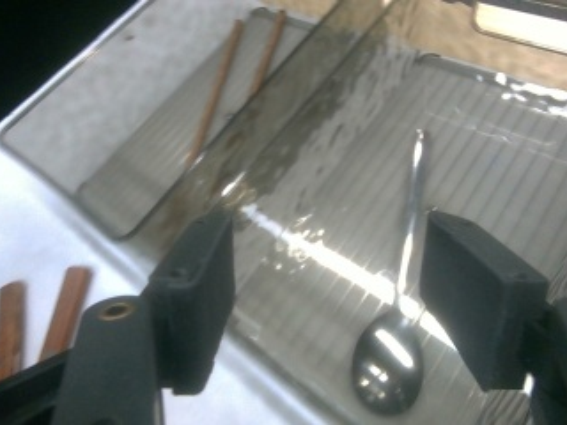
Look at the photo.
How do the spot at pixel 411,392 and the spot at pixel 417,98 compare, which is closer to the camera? the spot at pixel 411,392
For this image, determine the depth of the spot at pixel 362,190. About 26.3 cm from the camera.
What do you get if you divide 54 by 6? It's 9.
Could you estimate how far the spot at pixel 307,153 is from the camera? About 24.0 cm.
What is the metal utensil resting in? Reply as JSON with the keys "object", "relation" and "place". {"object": "metal spoon", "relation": "in", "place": "clear ribbed plastic tray"}
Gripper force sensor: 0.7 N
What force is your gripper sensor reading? My gripper force sensor reads 0.7 N.
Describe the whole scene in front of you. Two dark gripper fingers reach over a clear, ribbed plastic tray with a shiny metal spoon lying in it. Thin brown wooden sticks lie in a narrower section beyond a see-through divider, and the ends of two more brown sticks show on the white surface at the lower left.
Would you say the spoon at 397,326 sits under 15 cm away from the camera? no
